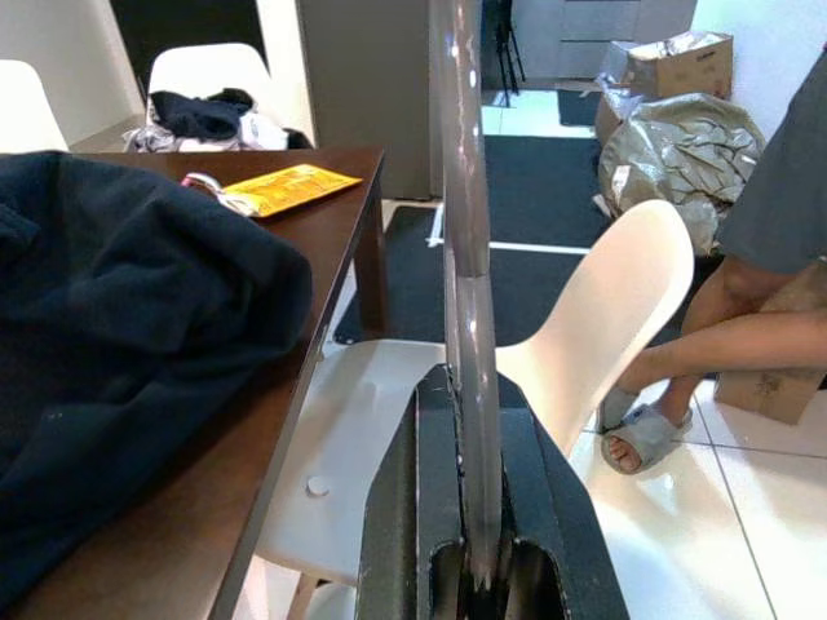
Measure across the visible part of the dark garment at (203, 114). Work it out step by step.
Actual size: about 18.2 cm
Edges: (157, 116), (243, 114)
Apparent size = sqrt((243 - 157)^2 + (116 - 114)^2) = 86 px
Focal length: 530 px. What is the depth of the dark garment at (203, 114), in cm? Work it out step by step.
Depth = focal length * actual size / apparent size = 530 * 18.2 / 86 = 112.2 cm
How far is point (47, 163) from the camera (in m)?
0.333
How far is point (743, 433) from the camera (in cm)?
115.0
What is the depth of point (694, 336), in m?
1.005
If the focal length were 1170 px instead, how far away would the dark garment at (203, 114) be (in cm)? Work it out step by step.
Depth = focal length * actual size / apparent size = 1170 * 18.2 / 86 = 247.6 cm
